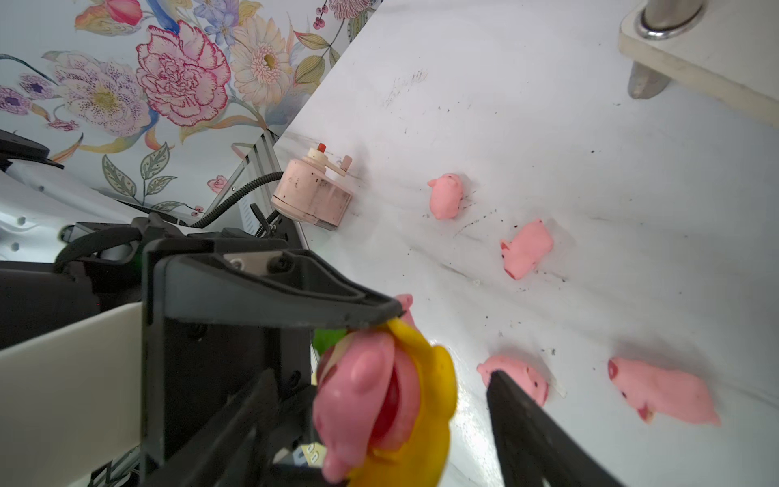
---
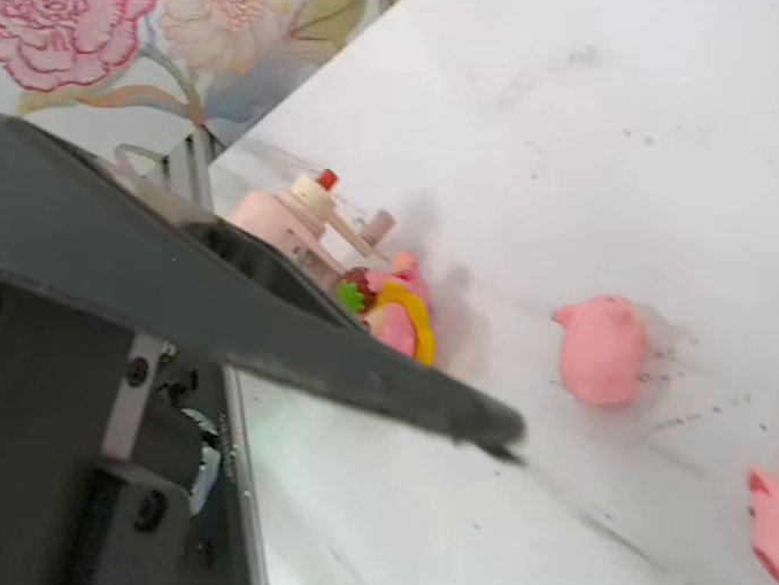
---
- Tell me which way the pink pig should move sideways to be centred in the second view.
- left
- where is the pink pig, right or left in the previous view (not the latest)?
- right
